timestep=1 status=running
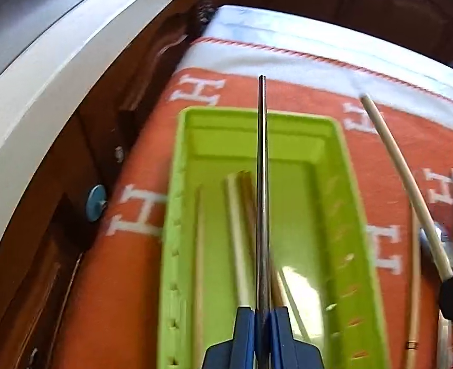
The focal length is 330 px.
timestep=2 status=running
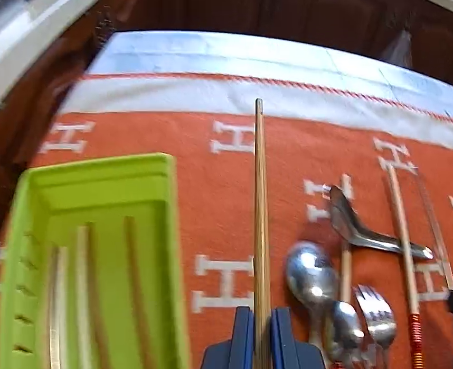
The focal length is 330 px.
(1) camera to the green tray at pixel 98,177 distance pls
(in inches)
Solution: 9.2 in
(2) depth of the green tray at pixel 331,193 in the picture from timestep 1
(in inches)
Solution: 8.9 in
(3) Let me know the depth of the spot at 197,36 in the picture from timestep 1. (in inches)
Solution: 21.3 in
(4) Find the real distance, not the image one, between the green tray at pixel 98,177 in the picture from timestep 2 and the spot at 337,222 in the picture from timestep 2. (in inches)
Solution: 7.3 in
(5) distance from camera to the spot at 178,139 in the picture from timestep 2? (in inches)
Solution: 12.2 in
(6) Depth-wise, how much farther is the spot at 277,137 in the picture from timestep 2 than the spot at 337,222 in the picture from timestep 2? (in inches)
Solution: 3.3 in
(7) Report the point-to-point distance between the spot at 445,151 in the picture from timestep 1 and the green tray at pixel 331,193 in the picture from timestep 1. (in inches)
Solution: 7.6 in
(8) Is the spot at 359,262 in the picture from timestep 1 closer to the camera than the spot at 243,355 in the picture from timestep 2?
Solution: no
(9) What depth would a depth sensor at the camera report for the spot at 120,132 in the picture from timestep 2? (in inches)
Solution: 12.3 in
